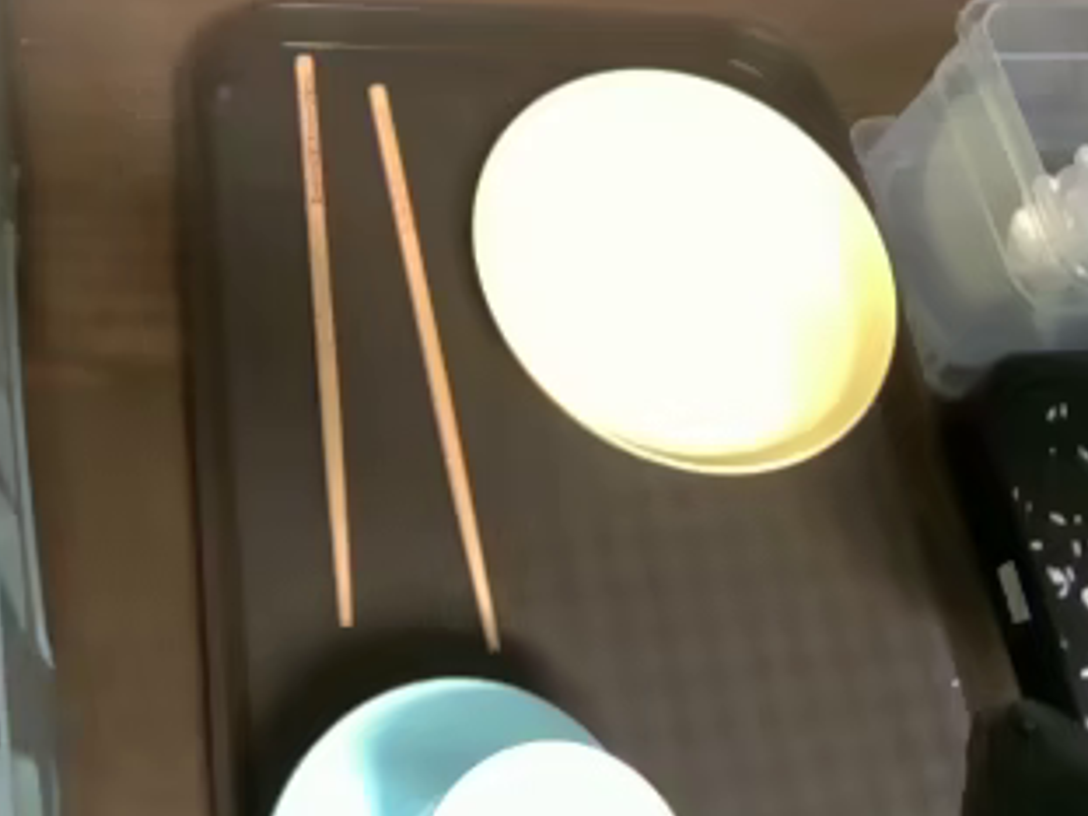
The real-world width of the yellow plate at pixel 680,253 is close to 18.6 centimeters.
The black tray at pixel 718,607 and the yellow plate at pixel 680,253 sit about 15.0 centimeters from each other.
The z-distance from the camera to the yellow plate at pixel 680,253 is 48.6 centimeters.
